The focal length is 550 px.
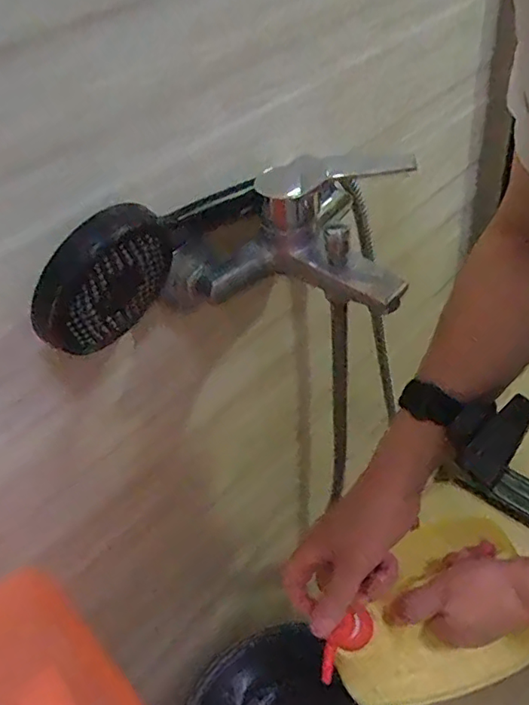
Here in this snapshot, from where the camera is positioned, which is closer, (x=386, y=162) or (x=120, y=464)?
(x=120, y=464)

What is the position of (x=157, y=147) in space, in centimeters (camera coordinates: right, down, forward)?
(-7.5, -14.5, 38.6)

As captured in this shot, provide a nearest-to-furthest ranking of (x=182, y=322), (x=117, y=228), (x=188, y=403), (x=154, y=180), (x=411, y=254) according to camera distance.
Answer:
(x=117, y=228)
(x=154, y=180)
(x=182, y=322)
(x=188, y=403)
(x=411, y=254)

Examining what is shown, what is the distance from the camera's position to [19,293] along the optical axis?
35.6cm

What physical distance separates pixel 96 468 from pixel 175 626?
0.33m

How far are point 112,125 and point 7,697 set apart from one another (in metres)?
0.33

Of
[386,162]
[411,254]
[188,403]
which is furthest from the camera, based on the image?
[411,254]

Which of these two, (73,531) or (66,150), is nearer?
(66,150)

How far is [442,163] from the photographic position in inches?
27.38

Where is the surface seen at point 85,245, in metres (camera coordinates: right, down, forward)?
(-0.105, -0.063, 0.323)

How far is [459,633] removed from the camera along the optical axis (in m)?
0.43

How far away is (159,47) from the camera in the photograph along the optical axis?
35.3cm

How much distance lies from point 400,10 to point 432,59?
8.7 cm

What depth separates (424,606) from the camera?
1.422 feet

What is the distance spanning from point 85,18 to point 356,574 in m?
0.41

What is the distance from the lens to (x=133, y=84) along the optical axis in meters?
0.35

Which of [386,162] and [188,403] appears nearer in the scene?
[188,403]

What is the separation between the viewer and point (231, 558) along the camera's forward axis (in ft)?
2.38

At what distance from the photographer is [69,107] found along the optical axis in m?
0.33

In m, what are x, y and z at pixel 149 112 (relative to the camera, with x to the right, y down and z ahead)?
(-0.078, -0.162, 0.371)

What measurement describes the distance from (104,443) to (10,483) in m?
0.08

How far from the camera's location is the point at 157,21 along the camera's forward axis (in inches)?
13.54

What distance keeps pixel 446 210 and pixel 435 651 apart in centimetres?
55.2
